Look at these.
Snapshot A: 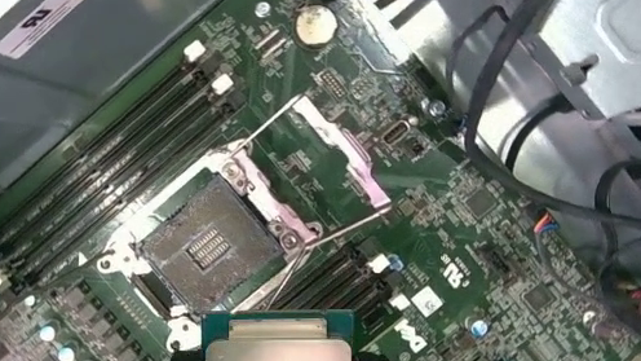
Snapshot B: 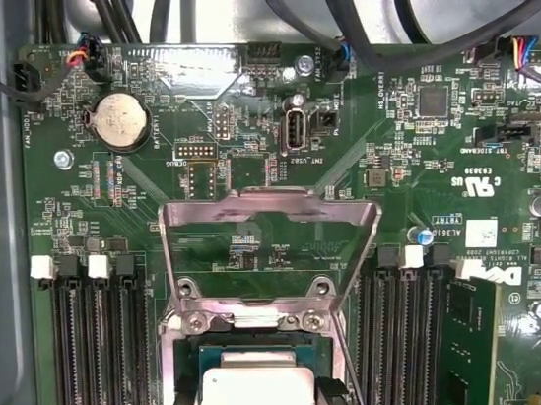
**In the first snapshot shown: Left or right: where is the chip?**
left

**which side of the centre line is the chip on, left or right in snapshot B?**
right

